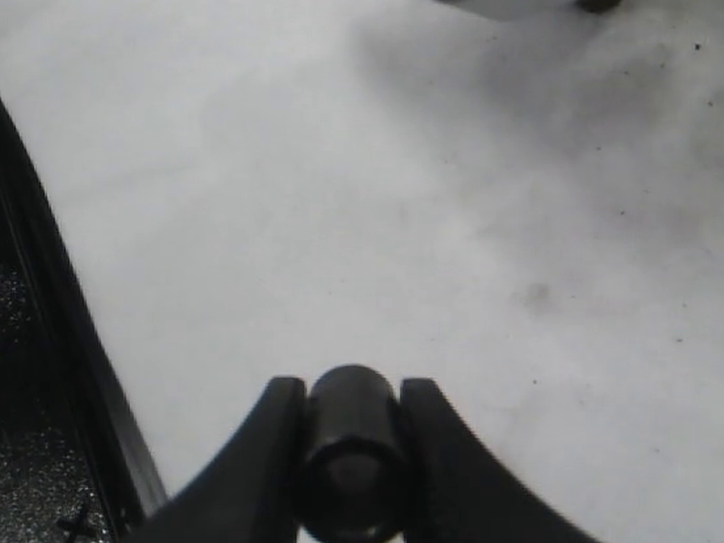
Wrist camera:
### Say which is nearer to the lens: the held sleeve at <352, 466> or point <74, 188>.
The held sleeve at <352, 466> is closer.

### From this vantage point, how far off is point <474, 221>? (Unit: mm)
197 mm, roughly.

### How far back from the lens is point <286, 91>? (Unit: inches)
Around 9.1 in.

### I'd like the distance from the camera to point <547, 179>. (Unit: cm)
It's 19.5 cm away.

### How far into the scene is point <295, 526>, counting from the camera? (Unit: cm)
10.5 cm or so.

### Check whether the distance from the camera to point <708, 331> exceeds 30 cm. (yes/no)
No.

